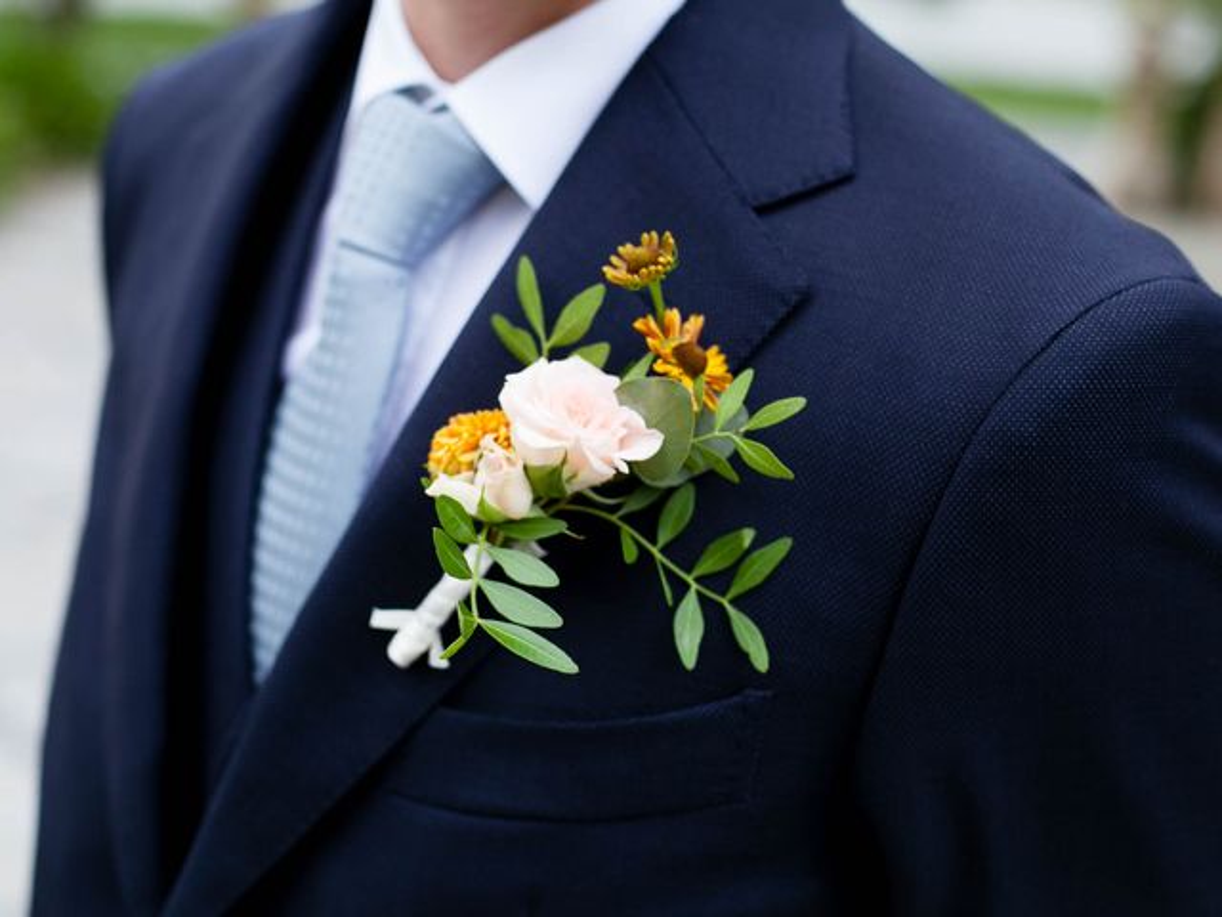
How wide does the hand have to open to take the tie knot near (409,180)?

4.1cm.

Judging by the image, how wide do you think the boutonniere near (592,474) is?

11.0cm.

Length of the straight line joining the jacket chest pocket near (583,763) and the tie knot near (409,180)?

18.7cm.

How long does the white ribbon wrap near (426,618) measure from end to end?

4.1cm.

